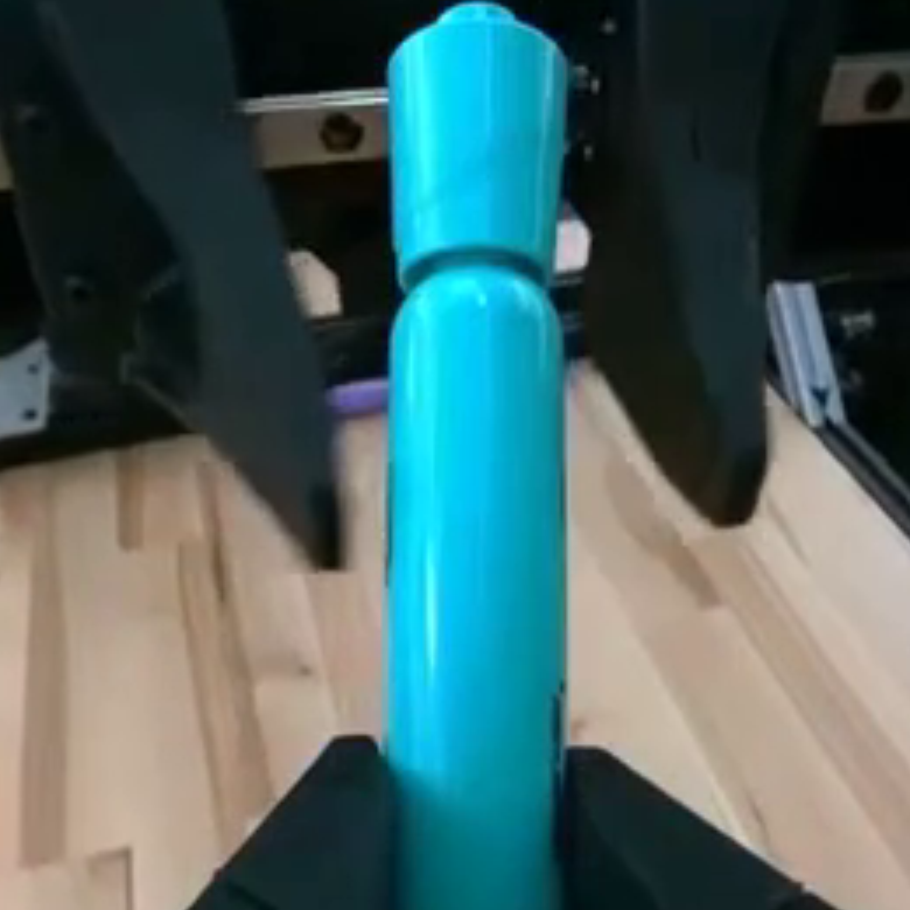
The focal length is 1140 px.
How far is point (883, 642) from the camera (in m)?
0.47
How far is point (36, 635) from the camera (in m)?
0.52
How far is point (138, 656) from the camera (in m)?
0.50
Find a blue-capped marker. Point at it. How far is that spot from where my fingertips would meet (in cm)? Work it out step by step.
Where the fingertips would meet: pixel (489, 796), depth ≈ 11.0 cm
Blue-capped marker: pixel (481, 75), depth ≈ 10.3 cm
Ahead = object depth - fingertip depth = 10.3 - 11.0 = -0.7 cm
Right of the fingertips ≈ -0.1 cm
Down from the fingertips ≈ -6.7 cm
Distance = √(ahead² + right² + down²) = √((-0.7)² + (-0.1)² + (-6.7)²) = 6.7 cm
